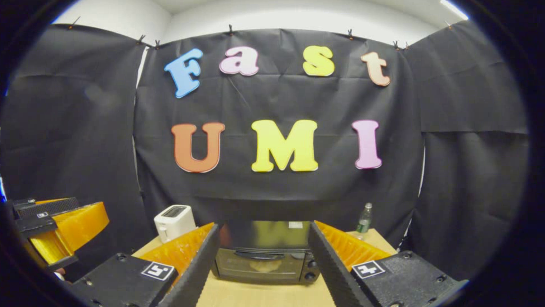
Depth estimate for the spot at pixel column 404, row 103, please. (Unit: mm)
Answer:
887 millimetres, roughly.
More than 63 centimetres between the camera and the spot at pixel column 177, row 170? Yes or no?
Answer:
yes
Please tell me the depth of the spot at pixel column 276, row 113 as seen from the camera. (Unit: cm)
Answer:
Depth: 92.9 centimetres.
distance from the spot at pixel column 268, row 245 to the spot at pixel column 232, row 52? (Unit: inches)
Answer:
My estimate is 44.2 inches.
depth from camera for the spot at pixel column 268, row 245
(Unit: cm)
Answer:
The depth is 46.7 centimetres.
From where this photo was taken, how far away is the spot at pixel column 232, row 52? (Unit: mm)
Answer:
Roughly 912 millimetres.
